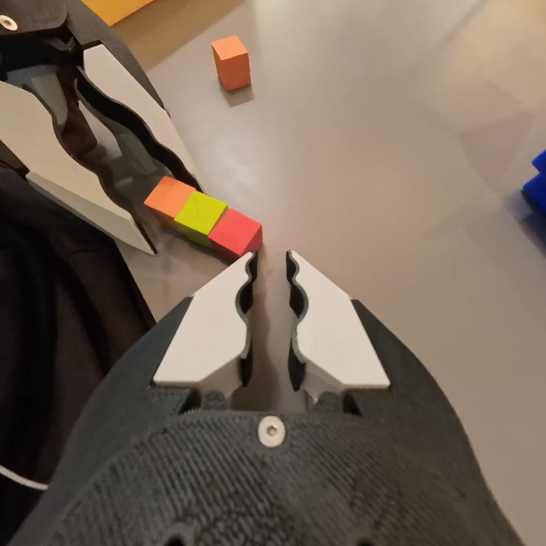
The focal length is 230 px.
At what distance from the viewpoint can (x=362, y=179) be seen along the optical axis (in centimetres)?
18.8

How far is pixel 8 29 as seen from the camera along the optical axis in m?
0.105

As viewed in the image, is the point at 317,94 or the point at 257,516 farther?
the point at 317,94

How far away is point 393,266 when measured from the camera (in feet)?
0.539

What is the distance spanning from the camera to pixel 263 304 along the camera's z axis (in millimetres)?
156

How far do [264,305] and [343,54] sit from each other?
10.69 inches

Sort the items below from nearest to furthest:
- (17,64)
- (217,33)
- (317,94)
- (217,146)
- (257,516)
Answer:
(257,516) < (17,64) < (217,146) < (317,94) < (217,33)

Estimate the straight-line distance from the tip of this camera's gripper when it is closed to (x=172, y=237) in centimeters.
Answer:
7.8

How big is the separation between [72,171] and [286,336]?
0.148 m

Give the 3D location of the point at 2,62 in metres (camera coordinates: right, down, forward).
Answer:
(-0.129, -0.100, 0.109)

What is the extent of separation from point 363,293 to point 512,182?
16.1 cm

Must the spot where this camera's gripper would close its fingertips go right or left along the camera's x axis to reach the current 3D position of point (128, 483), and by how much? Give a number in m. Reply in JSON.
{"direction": "left", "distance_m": 0.027}

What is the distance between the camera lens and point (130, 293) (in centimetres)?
18.8

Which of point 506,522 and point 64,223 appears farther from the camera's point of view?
point 64,223

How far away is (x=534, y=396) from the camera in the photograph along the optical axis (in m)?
0.138

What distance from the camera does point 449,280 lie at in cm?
16.1

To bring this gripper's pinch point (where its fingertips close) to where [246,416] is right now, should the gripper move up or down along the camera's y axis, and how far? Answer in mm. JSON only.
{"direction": "down", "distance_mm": 47}

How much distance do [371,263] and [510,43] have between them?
0.306m

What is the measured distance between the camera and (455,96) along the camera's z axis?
217 mm

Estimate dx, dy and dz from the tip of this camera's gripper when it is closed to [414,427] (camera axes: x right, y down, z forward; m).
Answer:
(0.033, 0.051, -0.098)

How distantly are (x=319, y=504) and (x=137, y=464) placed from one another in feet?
0.116

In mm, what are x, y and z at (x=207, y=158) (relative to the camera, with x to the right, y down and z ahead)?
(-56, -98, 195)

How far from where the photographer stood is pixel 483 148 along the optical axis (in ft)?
0.648

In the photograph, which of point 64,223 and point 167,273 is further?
point 64,223

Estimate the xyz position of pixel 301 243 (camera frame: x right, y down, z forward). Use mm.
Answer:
(21, -22, 170)

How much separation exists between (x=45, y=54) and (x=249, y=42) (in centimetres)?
20.1

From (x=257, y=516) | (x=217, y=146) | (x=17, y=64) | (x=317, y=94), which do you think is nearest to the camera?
(x=257, y=516)
